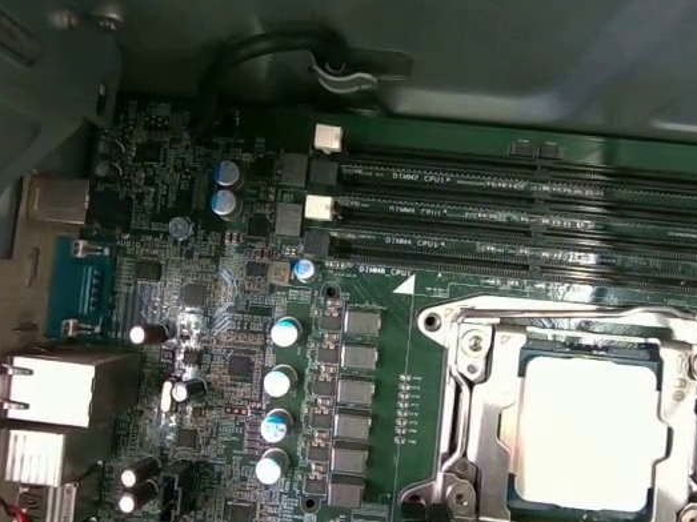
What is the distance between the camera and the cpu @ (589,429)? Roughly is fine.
15cm
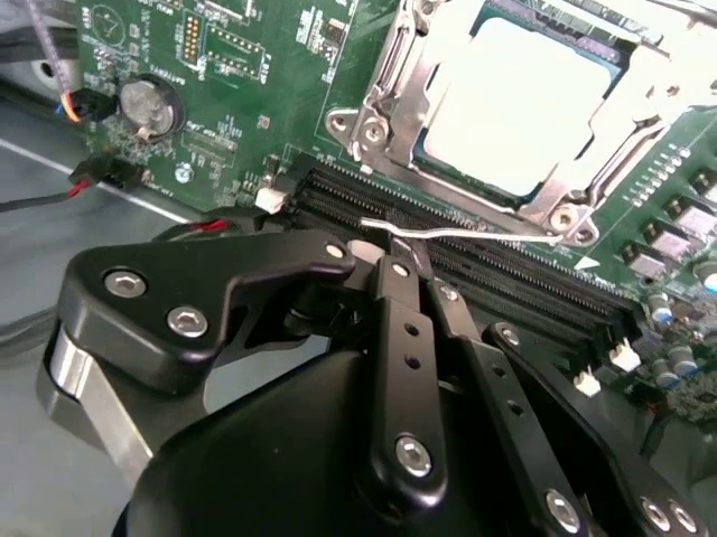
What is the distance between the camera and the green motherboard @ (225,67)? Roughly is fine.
15cm
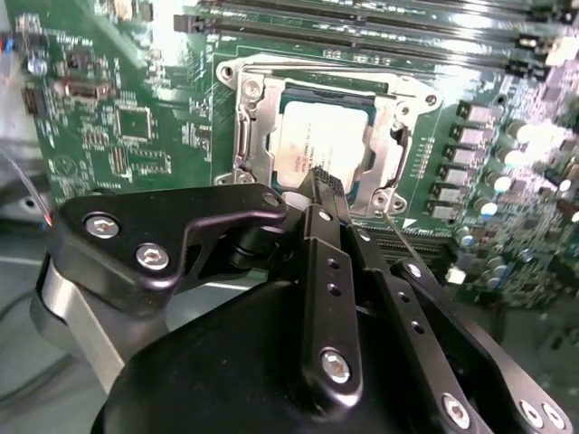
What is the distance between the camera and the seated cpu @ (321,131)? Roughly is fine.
17cm
